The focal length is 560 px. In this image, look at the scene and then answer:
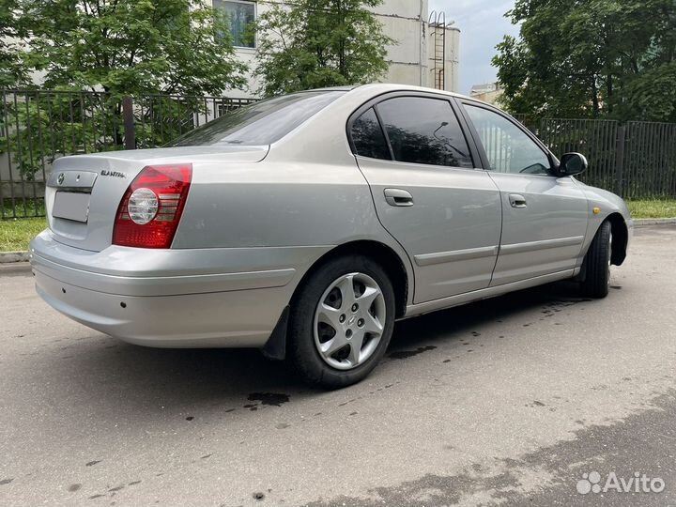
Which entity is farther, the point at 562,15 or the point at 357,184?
the point at 562,15

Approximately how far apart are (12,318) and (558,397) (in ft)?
12.9

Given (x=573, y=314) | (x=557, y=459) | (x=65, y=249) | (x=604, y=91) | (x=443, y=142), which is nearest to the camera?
(x=557, y=459)

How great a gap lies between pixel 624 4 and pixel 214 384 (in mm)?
17315

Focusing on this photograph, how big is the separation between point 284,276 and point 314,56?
436 inches

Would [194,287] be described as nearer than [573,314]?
Yes

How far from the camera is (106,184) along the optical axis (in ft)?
8.21

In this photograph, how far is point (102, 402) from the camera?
2.79 meters

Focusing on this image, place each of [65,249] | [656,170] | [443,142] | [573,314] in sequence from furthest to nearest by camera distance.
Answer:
1. [656,170]
2. [573,314]
3. [443,142]
4. [65,249]

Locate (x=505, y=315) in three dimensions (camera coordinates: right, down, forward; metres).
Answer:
(1.32, 0.49, 4.41)

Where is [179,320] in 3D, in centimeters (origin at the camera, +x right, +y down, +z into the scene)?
(-67, 28, 236)

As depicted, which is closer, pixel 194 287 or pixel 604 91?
pixel 194 287

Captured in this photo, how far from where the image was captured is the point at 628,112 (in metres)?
16.8

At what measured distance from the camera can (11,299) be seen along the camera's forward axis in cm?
494

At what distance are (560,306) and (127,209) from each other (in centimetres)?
365

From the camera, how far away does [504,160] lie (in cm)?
405

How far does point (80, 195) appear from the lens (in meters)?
2.69

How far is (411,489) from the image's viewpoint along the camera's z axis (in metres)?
2.04

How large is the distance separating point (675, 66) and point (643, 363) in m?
15.7

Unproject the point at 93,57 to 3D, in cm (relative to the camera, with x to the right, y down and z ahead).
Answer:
(-488, -391, 1116)

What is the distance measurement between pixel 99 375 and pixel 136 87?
29.2 feet

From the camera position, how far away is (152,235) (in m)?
2.33

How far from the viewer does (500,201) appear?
3.66 m
